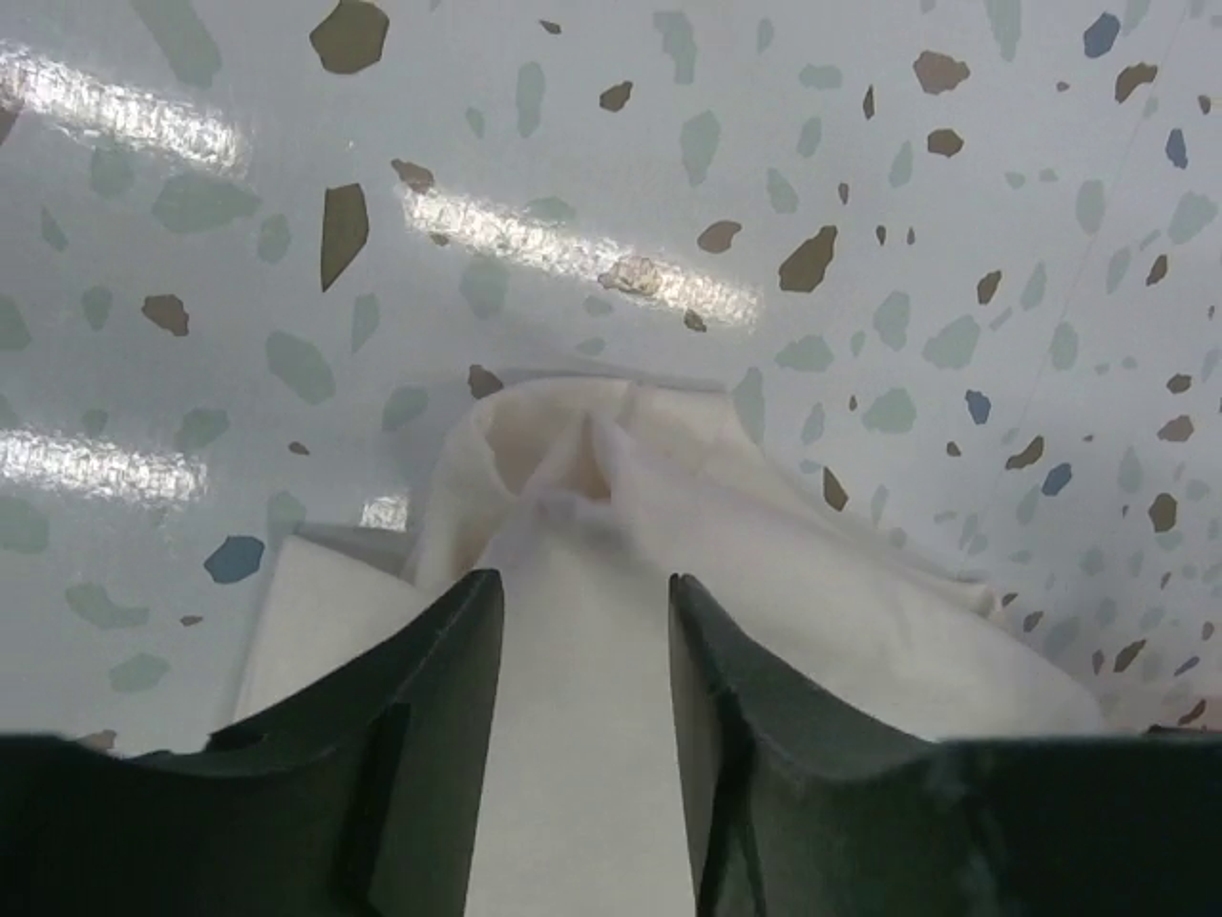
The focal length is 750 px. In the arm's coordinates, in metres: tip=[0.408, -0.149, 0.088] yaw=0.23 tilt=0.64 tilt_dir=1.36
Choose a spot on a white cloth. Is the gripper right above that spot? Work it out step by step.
White cloth: at (592, 488)
Spot straight below the gripper: (519, 494)
Error right in the image ≈ 0.021 m
Error up in the image ≈ 0.000 m
Image right, in the arm's axes = (cos(yaw), sin(yaw)) = (cos(0.23), sin(0.23)) = (0.974, 0.228)
Image up, in the arm's axes = (-sin(yaw), cos(yaw)) = (-0.228, 0.974)
Move = error right × image right + error up × image up = 0.021 × (0.974, 0.228) + 0.000 × (-0.228, 0.974) = (0.020, 0.005) m
Goal = tip + move = (0.408, -0.149) + (0.020, 0.005) = (0.428, -0.144) m
Length of the move = √(0.020² + 0.005²) = 0.021 m
Lined up (within 0.02 m)? 0.021 ≥ 0.02, so no
